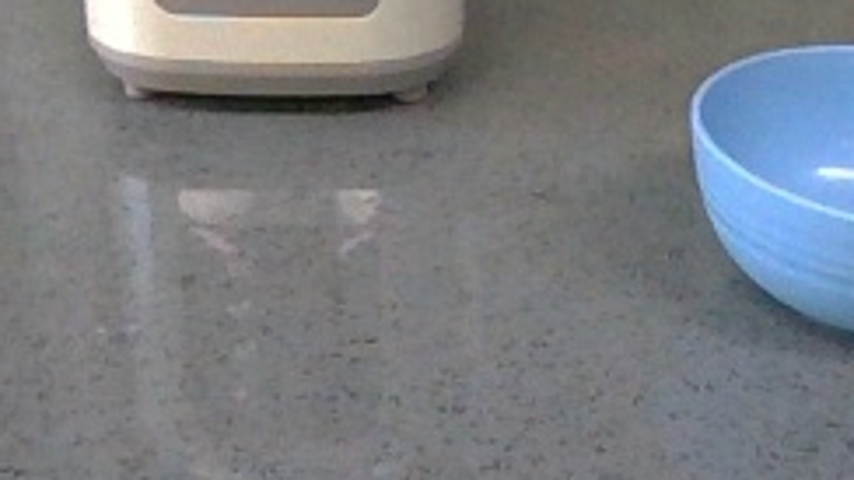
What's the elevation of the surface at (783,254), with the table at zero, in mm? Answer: 37 mm
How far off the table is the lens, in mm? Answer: 229 mm
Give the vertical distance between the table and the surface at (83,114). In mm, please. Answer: 0 mm
